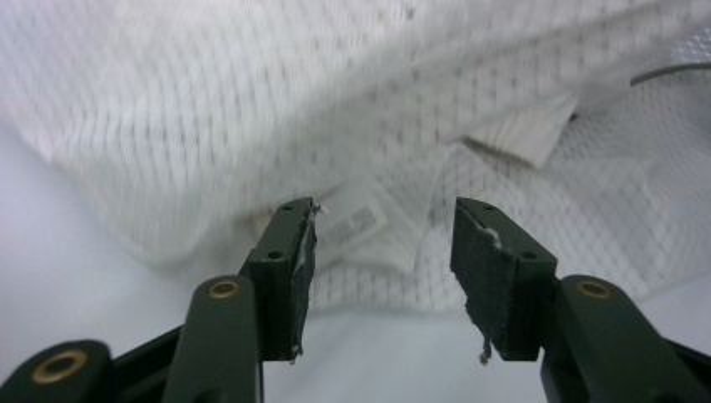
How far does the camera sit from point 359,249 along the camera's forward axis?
0.534ft

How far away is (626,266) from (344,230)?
0.451ft

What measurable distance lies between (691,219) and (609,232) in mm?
47

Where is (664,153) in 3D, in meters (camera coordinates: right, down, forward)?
(0.179, -0.028, 0.209)

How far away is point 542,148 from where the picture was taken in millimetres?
198

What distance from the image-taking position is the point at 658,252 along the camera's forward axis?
17.8 centimetres

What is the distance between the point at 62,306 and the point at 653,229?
0.277 m

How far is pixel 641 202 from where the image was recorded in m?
0.190

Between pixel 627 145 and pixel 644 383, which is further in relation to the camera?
pixel 627 145

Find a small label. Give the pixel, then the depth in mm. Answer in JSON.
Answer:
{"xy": [349, 225], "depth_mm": 163}

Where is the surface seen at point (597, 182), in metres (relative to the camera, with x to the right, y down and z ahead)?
(0.131, -0.011, 0.195)

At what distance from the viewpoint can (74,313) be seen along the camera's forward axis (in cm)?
15.0

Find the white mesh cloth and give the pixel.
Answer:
(336, 108)

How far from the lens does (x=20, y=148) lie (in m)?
0.184

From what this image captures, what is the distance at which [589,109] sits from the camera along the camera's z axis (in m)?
0.220

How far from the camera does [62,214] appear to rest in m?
0.169

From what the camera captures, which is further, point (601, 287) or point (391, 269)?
point (391, 269)

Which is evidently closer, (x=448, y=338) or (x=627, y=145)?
(x=448, y=338)

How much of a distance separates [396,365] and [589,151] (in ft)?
0.536
